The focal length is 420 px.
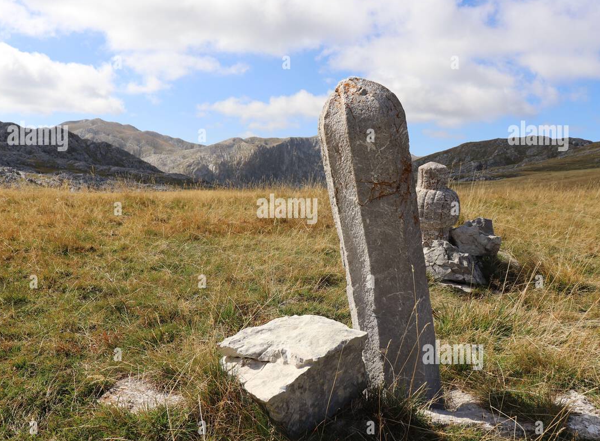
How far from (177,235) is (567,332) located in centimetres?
568

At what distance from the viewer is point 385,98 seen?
3060 millimetres

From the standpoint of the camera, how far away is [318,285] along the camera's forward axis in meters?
5.53

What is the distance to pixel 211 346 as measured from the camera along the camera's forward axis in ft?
10.5

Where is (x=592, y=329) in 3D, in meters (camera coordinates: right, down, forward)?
(3.09, 1.16, 4.49)

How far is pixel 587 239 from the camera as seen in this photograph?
767 cm

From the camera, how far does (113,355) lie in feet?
12.2

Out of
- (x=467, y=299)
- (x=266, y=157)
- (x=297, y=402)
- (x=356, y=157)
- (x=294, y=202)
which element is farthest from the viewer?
(x=266, y=157)

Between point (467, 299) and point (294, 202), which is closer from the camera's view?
point (467, 299)

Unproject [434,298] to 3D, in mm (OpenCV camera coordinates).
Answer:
(1740, 1007, 5458)

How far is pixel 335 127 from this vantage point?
303 cm

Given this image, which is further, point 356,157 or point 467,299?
point 467,299

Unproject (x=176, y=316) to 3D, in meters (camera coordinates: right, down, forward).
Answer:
(-1.34, 1.04, 4.47)

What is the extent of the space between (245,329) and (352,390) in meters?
0.89

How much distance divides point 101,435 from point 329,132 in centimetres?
257

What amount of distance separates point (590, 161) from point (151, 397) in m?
83.0

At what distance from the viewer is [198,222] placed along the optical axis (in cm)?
762

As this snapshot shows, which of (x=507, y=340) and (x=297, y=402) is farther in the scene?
(x=507, y=340)

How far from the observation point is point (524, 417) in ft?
9.96

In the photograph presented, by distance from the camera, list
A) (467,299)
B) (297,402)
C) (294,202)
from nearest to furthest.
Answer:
(297,402) → (467,299) → (294,202)

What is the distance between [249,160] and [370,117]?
41452mm

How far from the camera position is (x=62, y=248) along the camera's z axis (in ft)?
20.3

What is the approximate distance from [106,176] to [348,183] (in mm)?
29403
